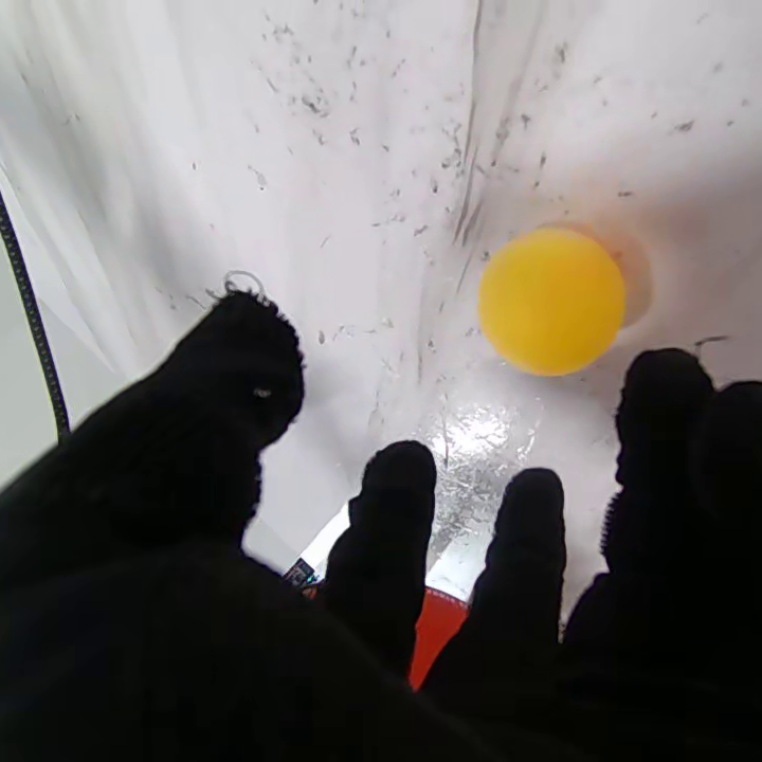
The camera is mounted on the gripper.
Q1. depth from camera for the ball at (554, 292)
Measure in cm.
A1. Maybe 14.1 cm.

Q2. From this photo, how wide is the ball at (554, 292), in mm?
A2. Looks like 37 mm.

